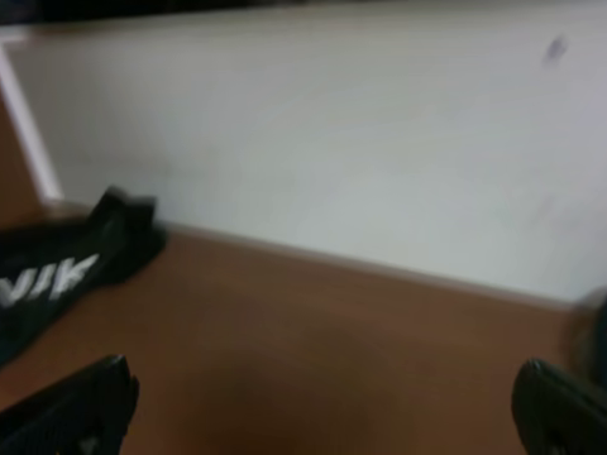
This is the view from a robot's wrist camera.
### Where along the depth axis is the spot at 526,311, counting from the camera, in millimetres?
553 mm

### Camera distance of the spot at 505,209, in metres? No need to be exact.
0.55 m

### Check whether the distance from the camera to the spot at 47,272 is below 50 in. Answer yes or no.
yes

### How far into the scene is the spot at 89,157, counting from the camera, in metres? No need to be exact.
0.92 m

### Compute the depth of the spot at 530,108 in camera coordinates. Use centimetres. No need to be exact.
48 cm

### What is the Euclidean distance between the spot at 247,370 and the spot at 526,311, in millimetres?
385 mm

